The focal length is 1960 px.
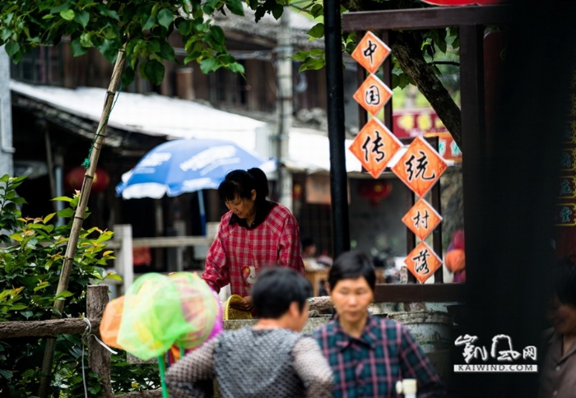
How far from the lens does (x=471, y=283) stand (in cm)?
833

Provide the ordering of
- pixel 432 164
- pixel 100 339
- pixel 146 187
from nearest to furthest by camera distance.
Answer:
pixel 432 164 < pixel 100 339 < pixel 146 187

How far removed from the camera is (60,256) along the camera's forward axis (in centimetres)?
1351

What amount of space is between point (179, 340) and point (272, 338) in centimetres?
75

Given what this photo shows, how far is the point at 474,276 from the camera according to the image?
8.36 m

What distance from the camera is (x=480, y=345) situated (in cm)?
849

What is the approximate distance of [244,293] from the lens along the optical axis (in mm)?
12648

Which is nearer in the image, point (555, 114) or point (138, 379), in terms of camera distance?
point (555, 114)

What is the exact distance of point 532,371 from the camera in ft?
27.9

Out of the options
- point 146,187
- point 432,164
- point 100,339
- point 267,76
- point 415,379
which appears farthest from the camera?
point 267,76

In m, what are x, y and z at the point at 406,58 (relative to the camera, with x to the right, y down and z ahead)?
(0.74, -0.88, 12.28)

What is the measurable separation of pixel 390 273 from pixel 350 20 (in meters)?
27.8

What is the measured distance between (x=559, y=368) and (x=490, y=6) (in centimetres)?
170

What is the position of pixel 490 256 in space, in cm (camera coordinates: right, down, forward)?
(86, 24, 827)

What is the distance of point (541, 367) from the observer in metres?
8.64

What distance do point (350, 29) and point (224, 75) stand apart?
123ft

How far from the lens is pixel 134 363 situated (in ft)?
43.3

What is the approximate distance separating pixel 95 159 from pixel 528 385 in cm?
511

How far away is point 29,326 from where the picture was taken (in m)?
12.1

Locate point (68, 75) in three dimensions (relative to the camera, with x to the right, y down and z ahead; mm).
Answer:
(-4265, -2409, 38094)

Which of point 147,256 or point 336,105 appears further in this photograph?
point 147,256

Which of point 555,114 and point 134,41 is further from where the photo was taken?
point 134,41

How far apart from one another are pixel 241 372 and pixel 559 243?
3238 mm
